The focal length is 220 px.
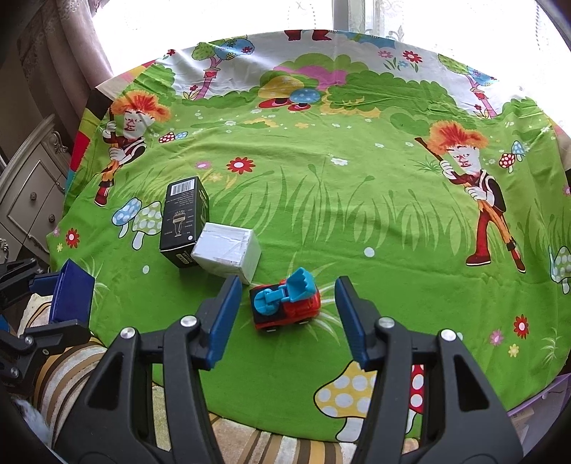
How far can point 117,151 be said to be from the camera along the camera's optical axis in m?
0.309

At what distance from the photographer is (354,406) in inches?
4.64

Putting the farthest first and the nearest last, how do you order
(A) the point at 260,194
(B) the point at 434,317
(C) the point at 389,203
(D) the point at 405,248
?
(A) the point at 260,194 > (C) the point at 389,203 > (D) the point at 405,248 > (B) the point at 434,317

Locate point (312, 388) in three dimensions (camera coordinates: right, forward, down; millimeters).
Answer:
(17, 131, 127)

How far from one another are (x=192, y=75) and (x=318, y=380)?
0.573m

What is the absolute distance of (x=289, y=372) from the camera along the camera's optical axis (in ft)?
0.459

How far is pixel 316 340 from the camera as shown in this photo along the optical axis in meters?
0.154

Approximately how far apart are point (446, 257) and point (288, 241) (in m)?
0.162

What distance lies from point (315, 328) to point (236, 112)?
37.5 centimetres

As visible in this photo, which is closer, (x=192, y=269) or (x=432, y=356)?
(x=432, y=356)

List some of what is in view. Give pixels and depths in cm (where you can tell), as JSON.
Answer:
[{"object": "white cabinet", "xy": [29, 192]}, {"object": "green cartoon-print cloth", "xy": [357, 214], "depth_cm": 21.5}]

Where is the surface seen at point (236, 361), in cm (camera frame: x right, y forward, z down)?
(-4.2, 14.7, 11.2)

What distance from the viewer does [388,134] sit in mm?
292

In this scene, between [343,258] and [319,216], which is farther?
[319,216]

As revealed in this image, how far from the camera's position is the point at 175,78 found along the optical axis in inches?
14.73

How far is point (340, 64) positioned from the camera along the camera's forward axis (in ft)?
1.148

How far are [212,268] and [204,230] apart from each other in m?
0.032

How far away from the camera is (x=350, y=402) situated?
12.0 centimetres
